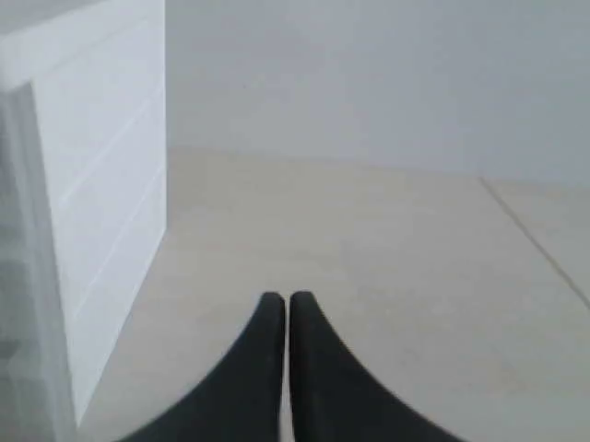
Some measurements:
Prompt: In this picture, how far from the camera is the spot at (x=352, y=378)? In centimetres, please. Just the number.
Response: 7.7

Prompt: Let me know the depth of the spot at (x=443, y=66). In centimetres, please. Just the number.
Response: 61.2

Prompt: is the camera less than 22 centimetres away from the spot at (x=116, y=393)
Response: No.

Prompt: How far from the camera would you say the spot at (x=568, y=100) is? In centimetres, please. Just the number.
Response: 64.4

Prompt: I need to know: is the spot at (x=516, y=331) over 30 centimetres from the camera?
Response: Yes.

